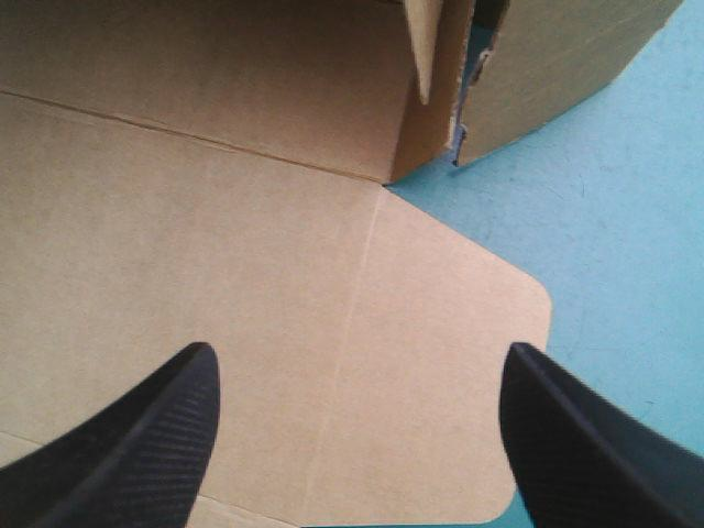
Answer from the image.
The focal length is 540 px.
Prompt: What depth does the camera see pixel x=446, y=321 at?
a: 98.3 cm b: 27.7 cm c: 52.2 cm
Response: b: 27.7 cm

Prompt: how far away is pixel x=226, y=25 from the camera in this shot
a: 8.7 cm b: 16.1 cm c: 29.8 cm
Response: c: 29.8 cm

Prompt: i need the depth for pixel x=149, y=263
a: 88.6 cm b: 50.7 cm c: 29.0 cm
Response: c: 29.0 cm

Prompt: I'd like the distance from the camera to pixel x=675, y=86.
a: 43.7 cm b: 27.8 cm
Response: b: 27.8 cm

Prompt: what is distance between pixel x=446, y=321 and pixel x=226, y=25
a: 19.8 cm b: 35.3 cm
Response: a: 19.8 cm

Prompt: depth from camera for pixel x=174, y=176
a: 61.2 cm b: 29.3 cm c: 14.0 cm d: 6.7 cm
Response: b: 29.3 cm

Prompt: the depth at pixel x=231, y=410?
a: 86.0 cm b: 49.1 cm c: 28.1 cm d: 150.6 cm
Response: c: 28.1 cm

